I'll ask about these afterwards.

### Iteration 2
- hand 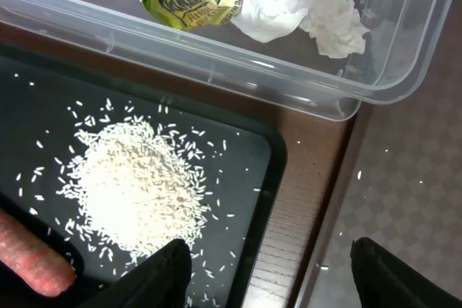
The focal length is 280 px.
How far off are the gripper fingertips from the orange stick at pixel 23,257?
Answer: 0.221 m

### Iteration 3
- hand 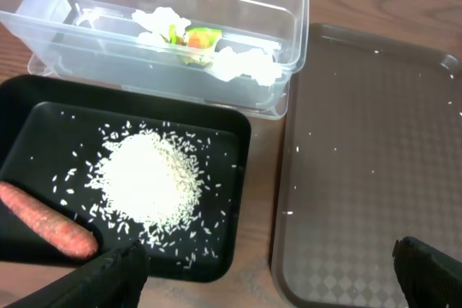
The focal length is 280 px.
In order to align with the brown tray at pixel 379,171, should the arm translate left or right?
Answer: Right
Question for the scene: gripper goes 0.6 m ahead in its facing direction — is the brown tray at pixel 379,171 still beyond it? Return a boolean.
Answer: False
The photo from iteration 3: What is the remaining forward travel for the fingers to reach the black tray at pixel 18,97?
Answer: 0.238 m
